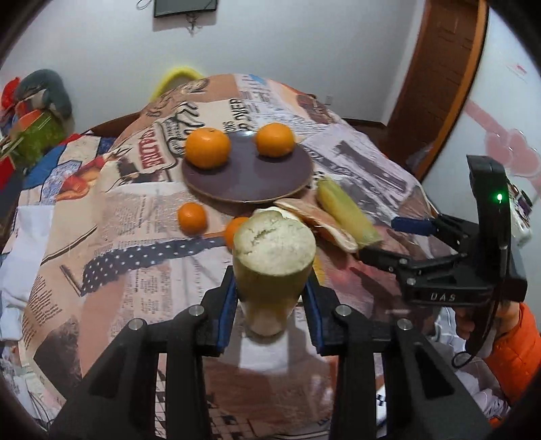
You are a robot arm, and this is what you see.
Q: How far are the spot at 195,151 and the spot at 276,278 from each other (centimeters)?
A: 23.8 centimeters.
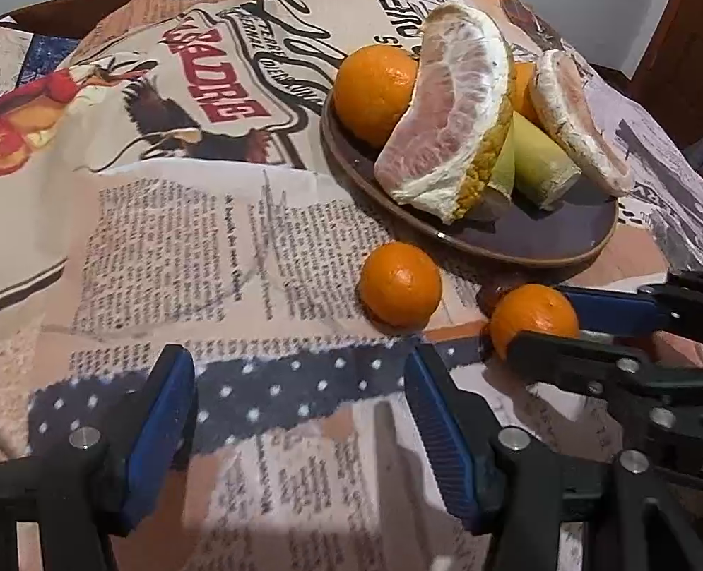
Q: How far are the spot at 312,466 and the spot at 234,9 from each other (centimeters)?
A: 35.7 centimeters.
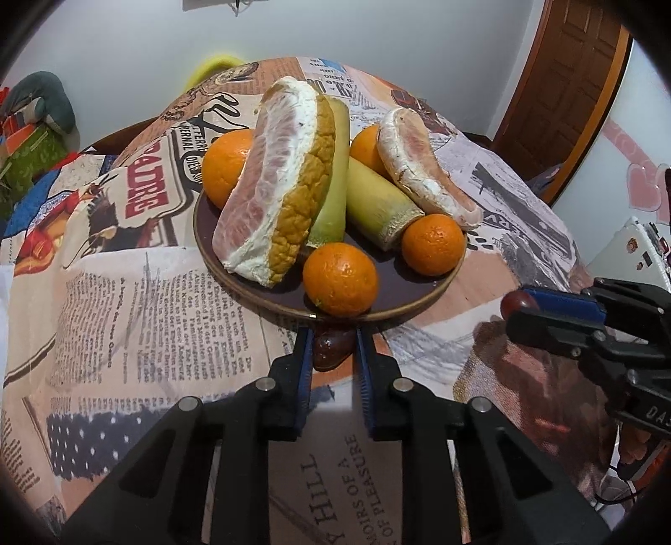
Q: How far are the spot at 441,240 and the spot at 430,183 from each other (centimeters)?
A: 4.1 centimeters.
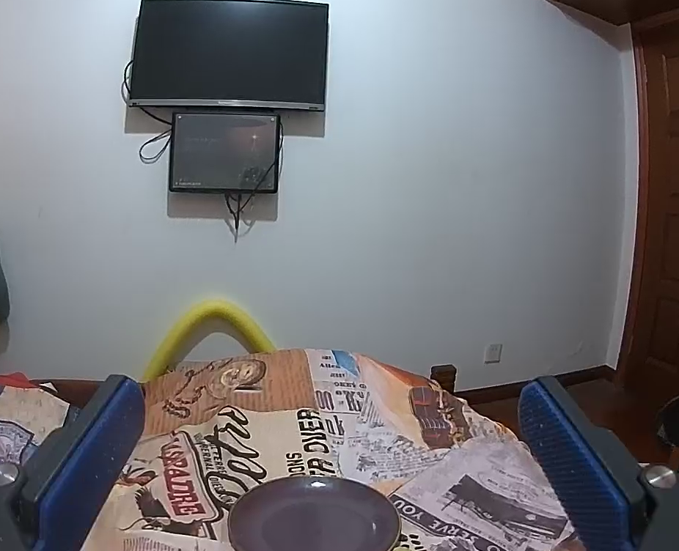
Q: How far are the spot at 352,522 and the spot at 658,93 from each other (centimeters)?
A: 241.0 centimeters.
